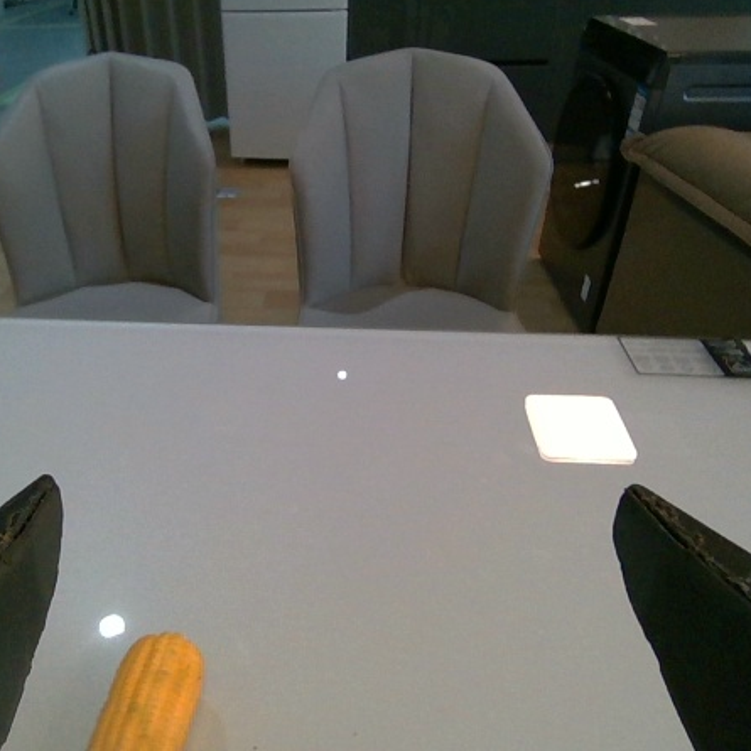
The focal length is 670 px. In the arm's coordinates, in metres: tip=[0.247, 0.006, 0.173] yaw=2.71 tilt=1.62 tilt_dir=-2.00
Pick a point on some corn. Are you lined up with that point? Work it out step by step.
Corn: pixel (156, 687)
Where the gripper would land, going straight down: below the image
Offset right in the image ≈ -0.088 m
Offset up in the image ≈ 0.171 m
Image right, in the arm's axes = (cos(yaw), sin(yaw)) = (cos(2.71), sin(2.71)) = (-0.908, 0.418)
Image up, in the arm's axes = (-sin(yaw), cos(yaw)) = (-0.418, -0.908)
Move = offset right × image right + offset up × image up = -0.088 × (-0.908, 0.418) + 0.171 × (-0.418, -0.908) = (0.008, -0.192) m
Goal = tip + move = (0.247, 0.006) + (0.008, -0.192) = (0.255, -0.186) m
Length of the move = √(0.008² + (-0.192)²) = 0.192 m
Lined up (within 0.02 m)? 0.192 ≥ 0.02, so no
